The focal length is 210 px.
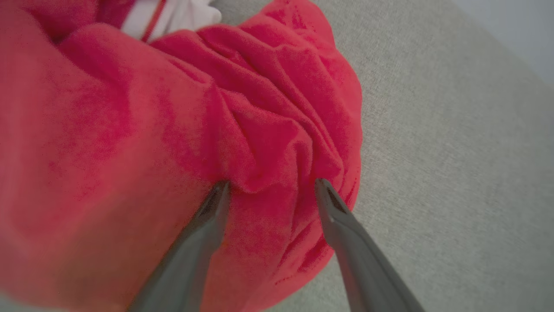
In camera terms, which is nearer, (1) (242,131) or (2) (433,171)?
(1) (242,131)

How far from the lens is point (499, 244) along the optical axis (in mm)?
173

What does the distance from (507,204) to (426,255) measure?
0.341 feet

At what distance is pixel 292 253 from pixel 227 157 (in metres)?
0.06

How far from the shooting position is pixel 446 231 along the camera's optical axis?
163 mm

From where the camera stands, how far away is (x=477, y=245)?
0.17m

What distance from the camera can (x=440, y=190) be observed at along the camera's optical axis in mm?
167

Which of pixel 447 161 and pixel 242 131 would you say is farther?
pixel 447 161

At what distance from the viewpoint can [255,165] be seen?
0.11 meters

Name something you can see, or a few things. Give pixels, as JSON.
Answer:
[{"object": "garment", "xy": [152, 108]}]

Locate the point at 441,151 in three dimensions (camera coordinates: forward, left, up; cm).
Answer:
(17.2, -13.7, 1.2)

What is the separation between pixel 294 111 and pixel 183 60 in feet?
0.20

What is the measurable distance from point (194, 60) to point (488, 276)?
0.27 metres

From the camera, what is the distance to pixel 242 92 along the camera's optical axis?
111 mm

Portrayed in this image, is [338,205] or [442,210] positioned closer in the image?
[338,205]

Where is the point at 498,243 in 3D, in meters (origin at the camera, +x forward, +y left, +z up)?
(0.173, -0.192, -0.067)

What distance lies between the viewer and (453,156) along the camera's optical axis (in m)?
0.17

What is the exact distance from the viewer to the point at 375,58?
0.17m
